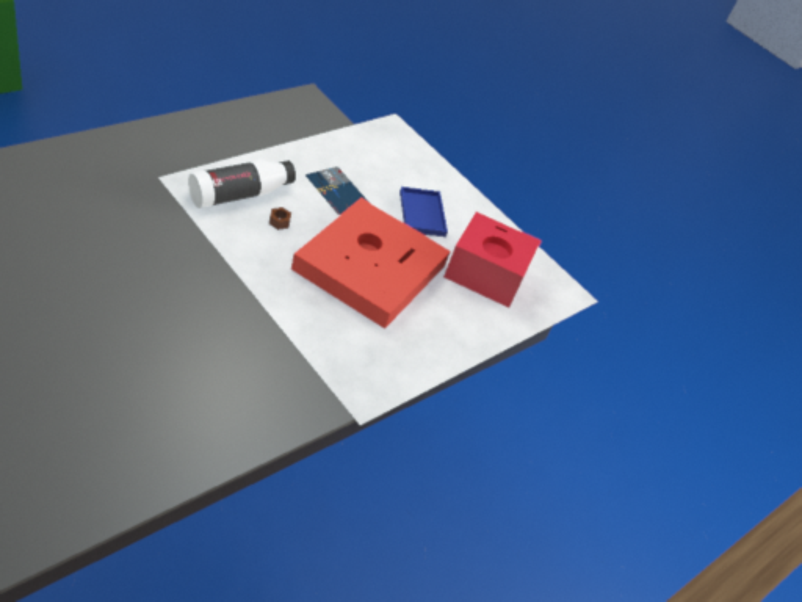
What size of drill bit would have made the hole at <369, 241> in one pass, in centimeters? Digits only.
3.2
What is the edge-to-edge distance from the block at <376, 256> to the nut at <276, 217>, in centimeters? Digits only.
4.4
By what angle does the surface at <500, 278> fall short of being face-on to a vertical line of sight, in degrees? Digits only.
90
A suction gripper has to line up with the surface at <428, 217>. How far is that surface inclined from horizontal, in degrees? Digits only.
0
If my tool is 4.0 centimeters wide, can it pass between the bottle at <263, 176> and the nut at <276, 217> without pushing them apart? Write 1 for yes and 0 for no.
0
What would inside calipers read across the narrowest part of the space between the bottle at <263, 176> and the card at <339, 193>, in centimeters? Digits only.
3.1
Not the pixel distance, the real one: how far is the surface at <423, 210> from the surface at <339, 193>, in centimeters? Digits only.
11.4
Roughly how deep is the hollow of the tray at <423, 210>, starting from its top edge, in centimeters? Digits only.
0.8
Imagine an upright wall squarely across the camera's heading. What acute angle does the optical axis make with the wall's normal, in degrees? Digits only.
44
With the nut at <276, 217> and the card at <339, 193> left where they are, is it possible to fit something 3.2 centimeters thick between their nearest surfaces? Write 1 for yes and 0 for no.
1
